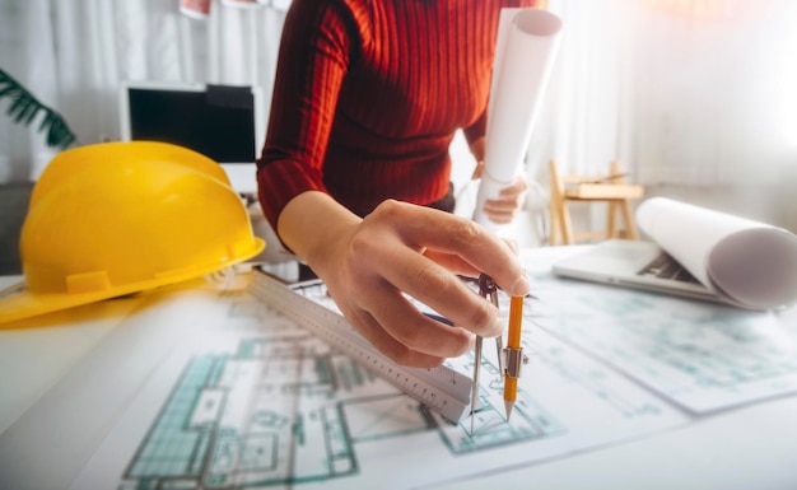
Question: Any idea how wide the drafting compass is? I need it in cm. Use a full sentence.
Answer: The estimated width of the drafting compass is 3.2 centimeters.

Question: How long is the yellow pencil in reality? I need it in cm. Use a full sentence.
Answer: Along its longest axis, the yellow pencil measures 8.7 centimeters.

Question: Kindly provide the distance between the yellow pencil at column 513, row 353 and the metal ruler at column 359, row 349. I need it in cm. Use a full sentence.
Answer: distance from the yellow pencil at column 513, row 353 to the metal ruler at column 359, row 349 is roughly 18.0 centimeters

